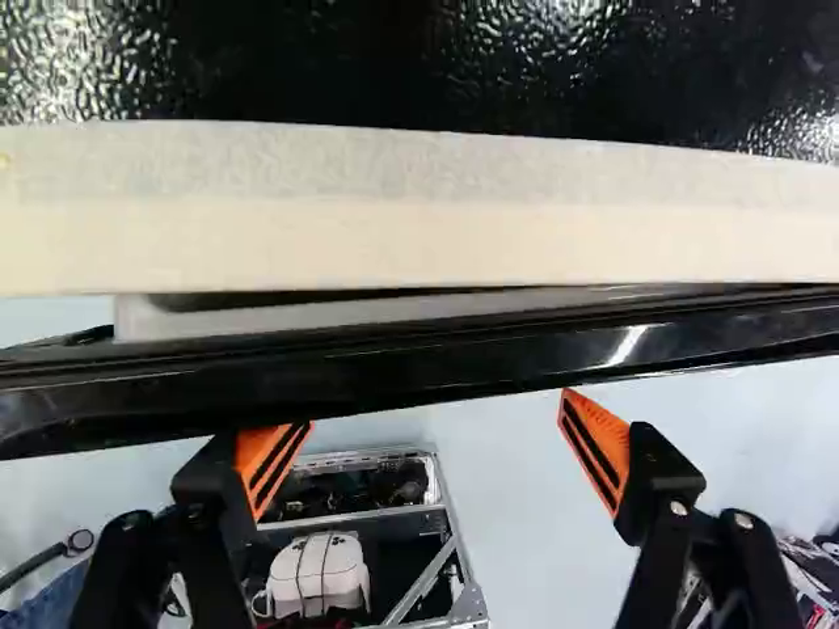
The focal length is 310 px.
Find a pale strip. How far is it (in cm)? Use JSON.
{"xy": [393, 182], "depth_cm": 10.3}
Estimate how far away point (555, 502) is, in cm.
113.8
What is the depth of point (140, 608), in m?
0.09
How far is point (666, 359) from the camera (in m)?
0.14
